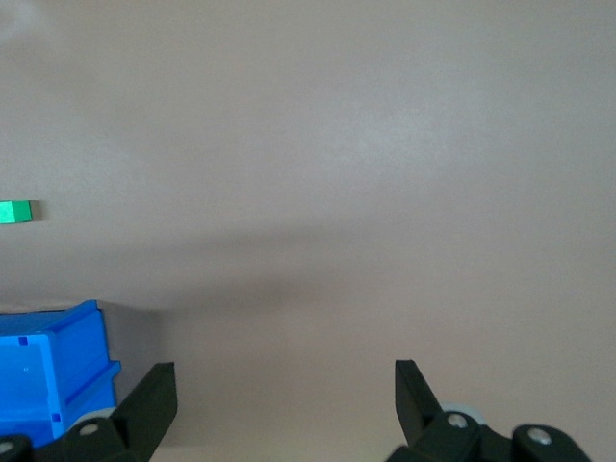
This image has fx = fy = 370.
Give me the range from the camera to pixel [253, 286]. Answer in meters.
0.634

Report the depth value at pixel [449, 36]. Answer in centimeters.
55.4

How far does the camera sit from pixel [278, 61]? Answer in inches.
22.7

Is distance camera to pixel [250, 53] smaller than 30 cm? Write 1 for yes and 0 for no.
0

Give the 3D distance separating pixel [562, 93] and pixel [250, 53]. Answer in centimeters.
47.8

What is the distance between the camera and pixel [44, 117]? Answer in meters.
0.614

